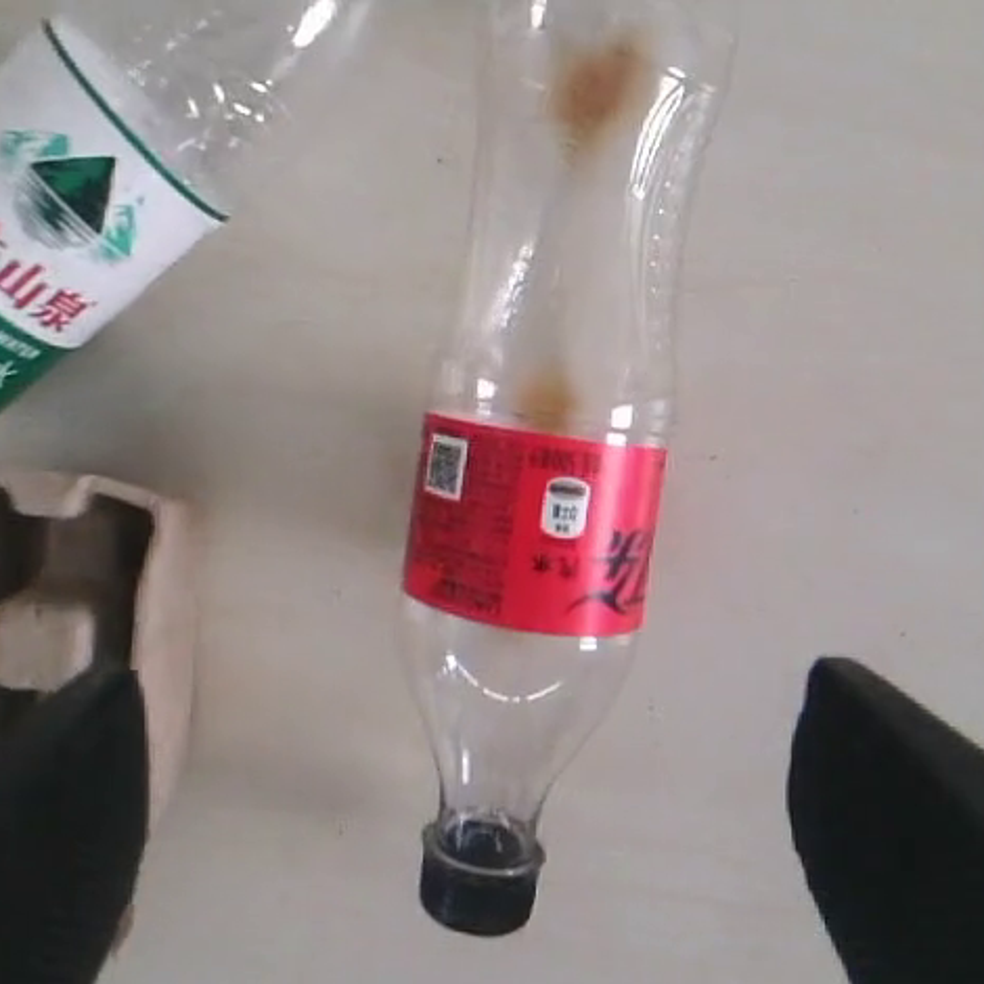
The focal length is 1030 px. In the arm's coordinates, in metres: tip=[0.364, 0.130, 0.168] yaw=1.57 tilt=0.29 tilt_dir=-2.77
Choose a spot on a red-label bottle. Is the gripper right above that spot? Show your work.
Red-label bottle: at (532, 545)
Going straight down, the gripper lands at: (518, 559)
Error right in the picture ~ 0.003 m
Error up in the picture ~ 0.004 m
Picture right, in the arm's axes = (cos(yaw), sin(yaw)) = (cos(1.57), sin(1.57)) = (0.001, 1.000)
Picture up, in the arm's axes = (-sin(yaw), cos(yaw)) = (-1.000, 0.001)
Move = error right * picture right + error up * picture up = 0.003 * (0.001, 1.000) + 0.004 * (-1.000, 0.001) = (-0.004, 0.003) m
Target = tip + move = (0.364, 0.130) + (-0.004, 0.003) = (0.360, 0.133) m
Length of the move = sqrt((-0.004)**2 + 0.003**2) = 0.005 m
Lined up (within 0.02 m)? 0.005 < 0.02, so yes
